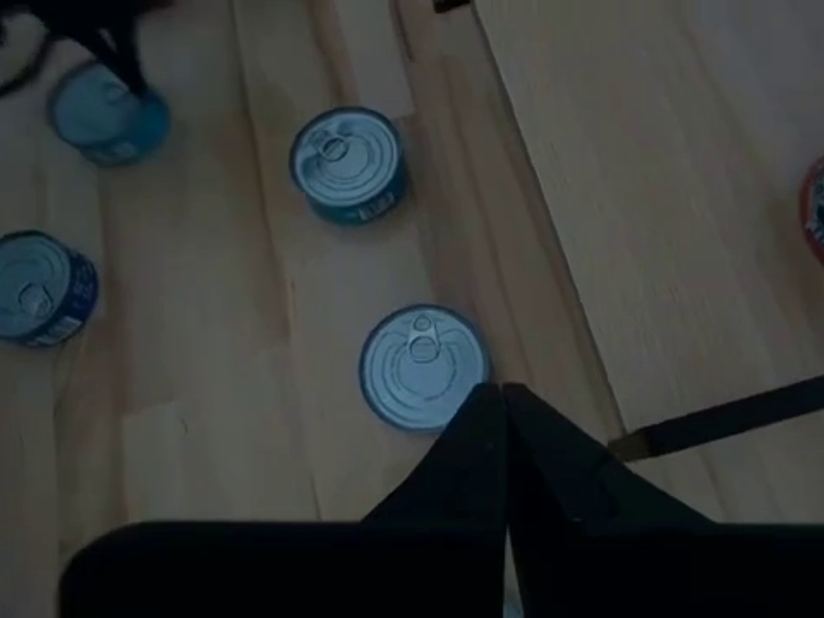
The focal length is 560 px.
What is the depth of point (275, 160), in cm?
45.8
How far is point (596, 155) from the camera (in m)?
0.27
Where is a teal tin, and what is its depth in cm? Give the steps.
Location: (112, 122)
Opposite edges: (54, 89), (158, 146)
Apparent size = √((158 - 54)² + (146 - 89)²) = 119 px
Real size ≈ 9.7 cm
Distance = focal length × real size / apparent size = 560 × 9.7 / 119 = 45.6 cm
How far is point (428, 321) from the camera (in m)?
0.37
